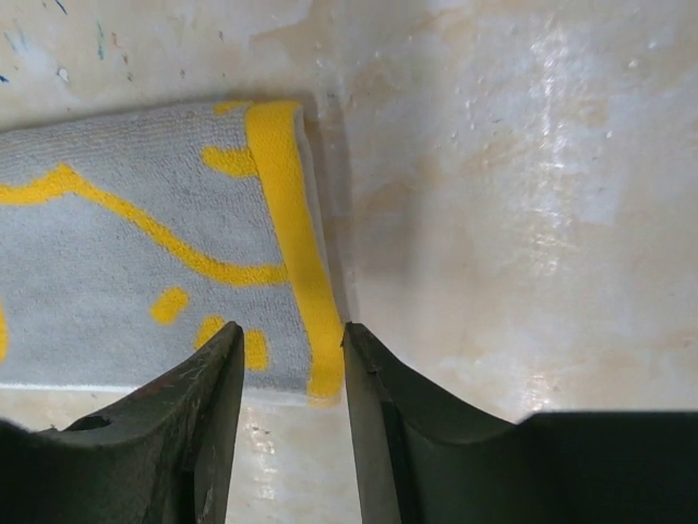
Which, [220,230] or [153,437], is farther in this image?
[220,230]

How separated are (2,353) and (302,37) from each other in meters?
0.203

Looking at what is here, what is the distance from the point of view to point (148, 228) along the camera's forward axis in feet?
0.555

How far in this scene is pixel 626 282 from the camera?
6.18 inches

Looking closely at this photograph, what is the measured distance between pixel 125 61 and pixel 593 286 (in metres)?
0.169

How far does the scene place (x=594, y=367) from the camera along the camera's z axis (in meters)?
0.173

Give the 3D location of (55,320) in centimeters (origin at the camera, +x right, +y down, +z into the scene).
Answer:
(-13.0, 2.6, 19.7)

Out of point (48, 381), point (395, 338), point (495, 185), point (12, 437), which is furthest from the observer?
point (48, 381)

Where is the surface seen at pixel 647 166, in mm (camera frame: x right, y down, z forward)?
(84, -27, 141)

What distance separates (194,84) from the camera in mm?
149

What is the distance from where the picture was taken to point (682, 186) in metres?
0.142

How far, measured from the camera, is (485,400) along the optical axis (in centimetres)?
18.6

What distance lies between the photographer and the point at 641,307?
160mm

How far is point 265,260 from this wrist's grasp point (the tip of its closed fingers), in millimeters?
32

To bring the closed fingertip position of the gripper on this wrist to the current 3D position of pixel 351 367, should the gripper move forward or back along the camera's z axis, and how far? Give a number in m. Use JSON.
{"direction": "back", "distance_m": 0.026}

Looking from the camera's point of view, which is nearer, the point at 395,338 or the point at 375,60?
the point at 375,60

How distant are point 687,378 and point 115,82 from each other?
21.9cm

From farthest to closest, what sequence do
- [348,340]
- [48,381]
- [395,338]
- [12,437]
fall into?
[48,381]
[395,338]
[348,340]
[12,437]

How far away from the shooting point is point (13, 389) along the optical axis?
0.235 meters

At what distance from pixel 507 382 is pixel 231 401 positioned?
0.111 meters

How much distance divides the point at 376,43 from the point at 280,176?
4.8 centimetres

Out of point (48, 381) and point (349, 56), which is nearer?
point (349, 56)

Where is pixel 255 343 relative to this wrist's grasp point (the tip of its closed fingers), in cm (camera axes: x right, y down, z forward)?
(-2.0, 1.1, 3.6)

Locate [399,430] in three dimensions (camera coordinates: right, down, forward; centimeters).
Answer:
(0.7, 2.5, 7.0)

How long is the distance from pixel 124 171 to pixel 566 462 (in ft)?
0.534

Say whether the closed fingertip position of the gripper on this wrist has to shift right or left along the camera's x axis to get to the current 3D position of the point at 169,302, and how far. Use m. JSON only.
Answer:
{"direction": "left", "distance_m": 0.055}

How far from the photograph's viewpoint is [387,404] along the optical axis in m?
0.083
